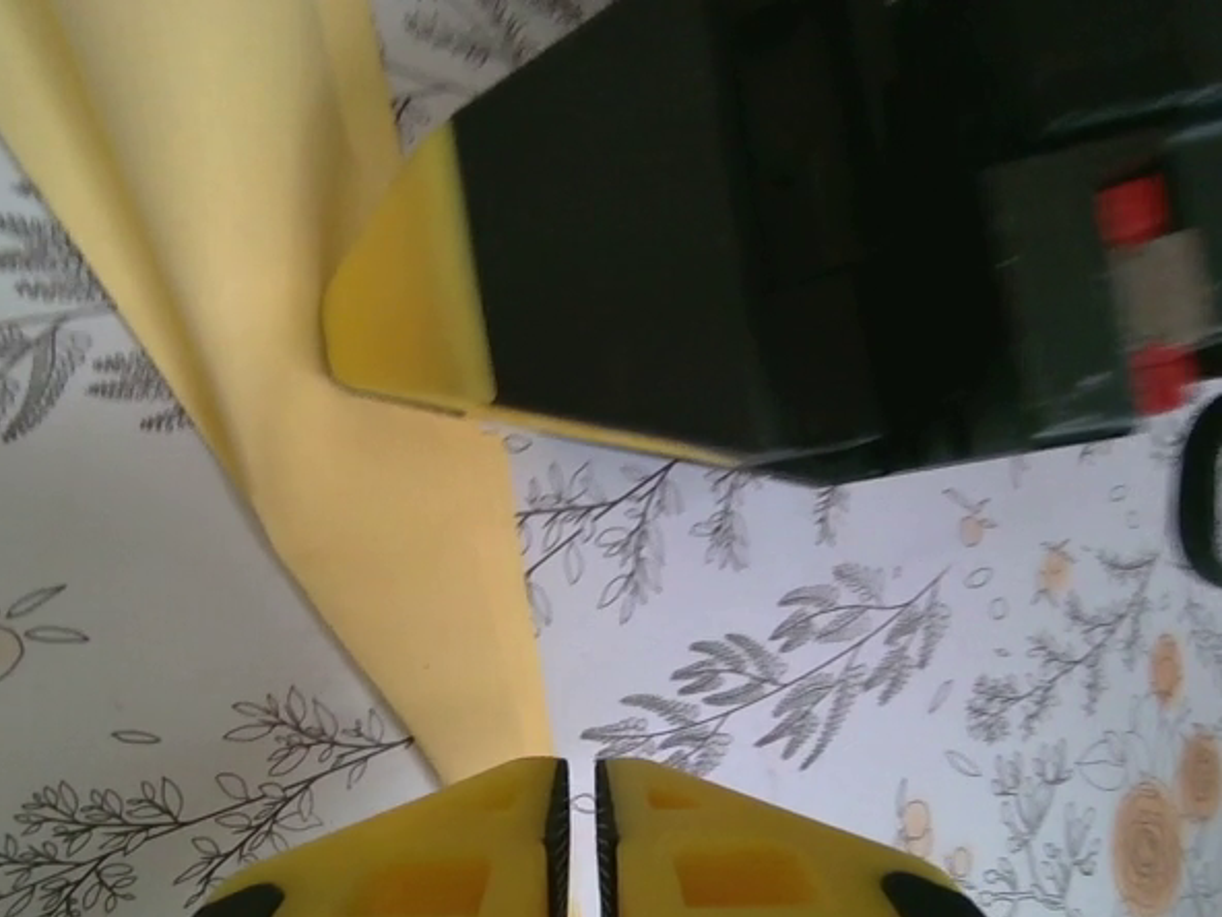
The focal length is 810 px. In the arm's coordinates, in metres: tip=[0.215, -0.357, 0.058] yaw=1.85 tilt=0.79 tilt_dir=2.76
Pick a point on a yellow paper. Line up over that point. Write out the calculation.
Yellow paper: pixel (205, 143)
Where the gripper would land: (440, 743)
Gap right in the image ≈ -0.041 m
Gap up in the image ≈ 0.088 m
Image right, in the arm's axes = (cos(yaw), sin(yaw)) = (cos(1.85), sin(1.85)) = (-0.276, 0.961)
Image up, in the arm's axes = (-sin(yaw), cos(yaw)) = (-0.961, -0.276)
Move = gap right * image right + gap up * image up = -0.041 * (-0.276, 0.961) + 0.088 * (-0.961, -0.276) = (-0.073, -0.064) m
New position = tip + move = (0.215, -0.357) + (-0.073, -0.064) = (0.142, -0.421) m
Length of the move = sqrt((-0.073)^2 + (-0.064)^2) = 0.097 m
Lined up to begin with (within 0.02 m)? 0.097 >= 0.02, so no
